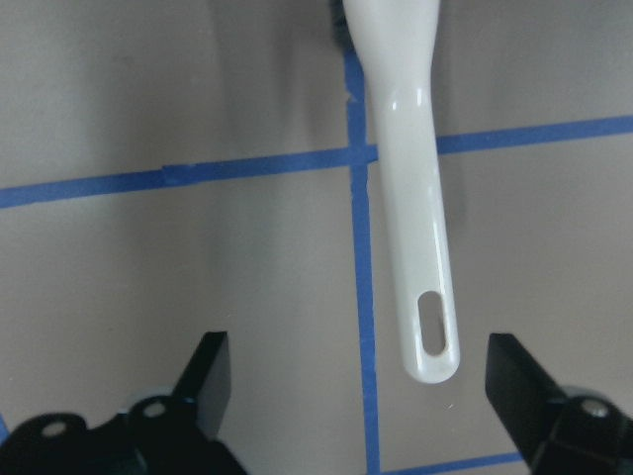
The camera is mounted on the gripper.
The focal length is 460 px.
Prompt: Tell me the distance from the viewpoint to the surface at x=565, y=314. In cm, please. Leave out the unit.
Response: 30.2

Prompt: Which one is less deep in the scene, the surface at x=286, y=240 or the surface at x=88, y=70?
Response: surface at x=88, y=70

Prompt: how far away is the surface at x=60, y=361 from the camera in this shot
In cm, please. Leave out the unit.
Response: 27.7

